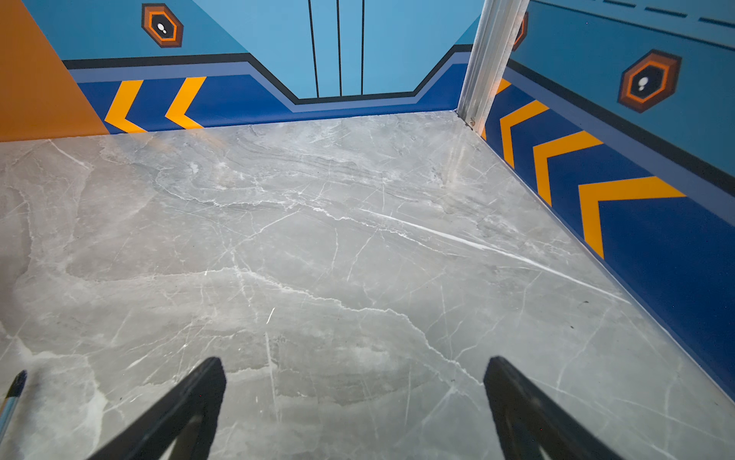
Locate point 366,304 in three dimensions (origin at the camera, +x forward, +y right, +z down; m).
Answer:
(0.195, 0.004, 0.057)

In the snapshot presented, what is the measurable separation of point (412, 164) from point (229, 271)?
0.226 meters

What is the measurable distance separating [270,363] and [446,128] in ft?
1.157

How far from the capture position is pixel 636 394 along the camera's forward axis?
0.159 meters

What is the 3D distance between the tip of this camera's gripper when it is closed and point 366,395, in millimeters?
79

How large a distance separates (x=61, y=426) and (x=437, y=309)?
0.237 meters

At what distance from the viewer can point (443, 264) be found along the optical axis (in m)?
0.220

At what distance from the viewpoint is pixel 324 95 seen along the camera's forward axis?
41.8cm

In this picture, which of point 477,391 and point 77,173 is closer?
point 477,391

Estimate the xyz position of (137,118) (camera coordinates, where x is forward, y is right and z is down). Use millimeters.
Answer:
(385, -334, -148)

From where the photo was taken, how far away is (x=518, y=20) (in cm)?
35.6

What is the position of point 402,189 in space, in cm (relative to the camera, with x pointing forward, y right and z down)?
(28.5, 4.6, -3.5)

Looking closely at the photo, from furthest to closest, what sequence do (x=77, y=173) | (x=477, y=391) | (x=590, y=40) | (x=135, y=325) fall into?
(x=77, y=173) > (x=590, y=40) > (x=135, y=325) > (x=477, y=391)

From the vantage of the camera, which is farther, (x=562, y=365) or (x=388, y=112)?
(x=388, y=112)

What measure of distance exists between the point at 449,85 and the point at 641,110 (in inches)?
10.53

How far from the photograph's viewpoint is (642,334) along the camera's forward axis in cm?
18.3

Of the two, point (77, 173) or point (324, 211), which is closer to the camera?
point (324, 211)

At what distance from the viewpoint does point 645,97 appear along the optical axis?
0.762 feet

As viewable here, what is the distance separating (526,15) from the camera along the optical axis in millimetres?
344

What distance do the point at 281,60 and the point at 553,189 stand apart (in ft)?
1.350

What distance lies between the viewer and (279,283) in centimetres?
20.6

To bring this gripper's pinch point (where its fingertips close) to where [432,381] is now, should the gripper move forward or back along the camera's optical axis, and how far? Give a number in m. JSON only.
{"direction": "forward", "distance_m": 0.068}

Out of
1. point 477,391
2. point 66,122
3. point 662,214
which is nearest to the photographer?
point 477,391

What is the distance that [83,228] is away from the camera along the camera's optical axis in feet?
0.798

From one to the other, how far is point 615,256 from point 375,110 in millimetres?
370

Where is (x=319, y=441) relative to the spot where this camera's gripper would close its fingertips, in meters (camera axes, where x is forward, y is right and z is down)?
(0.049, -0.022, 0.062)

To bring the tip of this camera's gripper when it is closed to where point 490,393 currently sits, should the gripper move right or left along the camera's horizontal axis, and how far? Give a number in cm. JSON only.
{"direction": "right", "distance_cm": 4.8}
